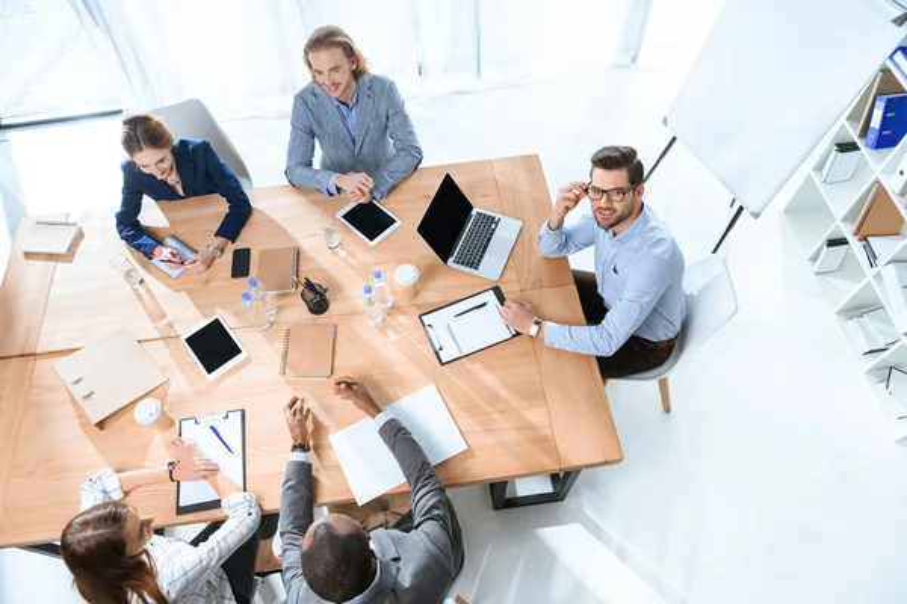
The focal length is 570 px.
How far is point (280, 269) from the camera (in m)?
2.129
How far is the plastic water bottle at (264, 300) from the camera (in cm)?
199.0
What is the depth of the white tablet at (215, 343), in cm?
195.3
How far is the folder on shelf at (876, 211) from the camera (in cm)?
251.0
